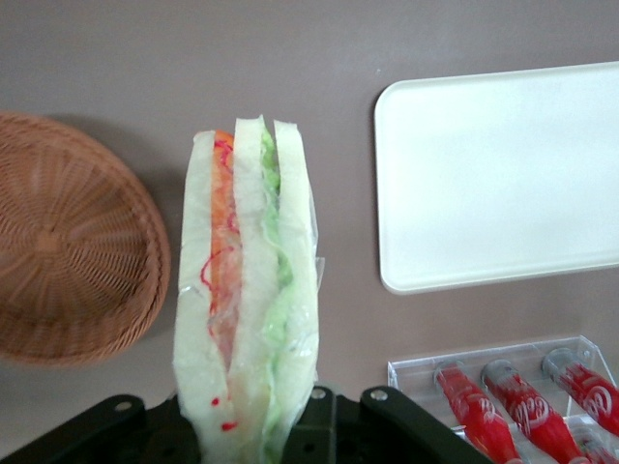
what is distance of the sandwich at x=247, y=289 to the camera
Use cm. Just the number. 10.3
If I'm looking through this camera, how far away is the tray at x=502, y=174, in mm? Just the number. 474
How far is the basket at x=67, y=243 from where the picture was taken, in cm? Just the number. 44.6
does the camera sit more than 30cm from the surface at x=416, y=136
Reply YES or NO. YES
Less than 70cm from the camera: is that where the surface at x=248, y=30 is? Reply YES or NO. YES
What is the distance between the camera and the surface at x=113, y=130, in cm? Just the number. 42.7
